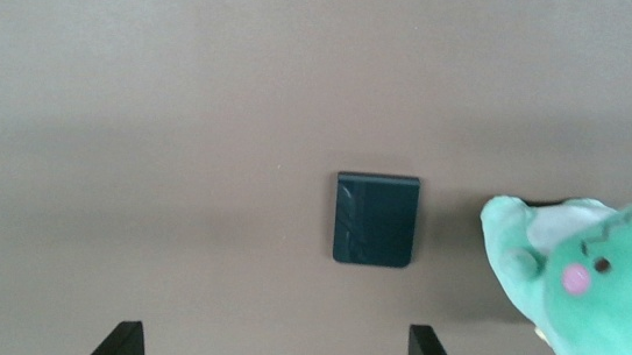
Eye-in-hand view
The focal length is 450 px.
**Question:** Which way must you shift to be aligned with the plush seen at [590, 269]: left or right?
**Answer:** right

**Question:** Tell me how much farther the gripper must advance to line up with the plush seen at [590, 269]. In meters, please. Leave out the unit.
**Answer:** 0.086

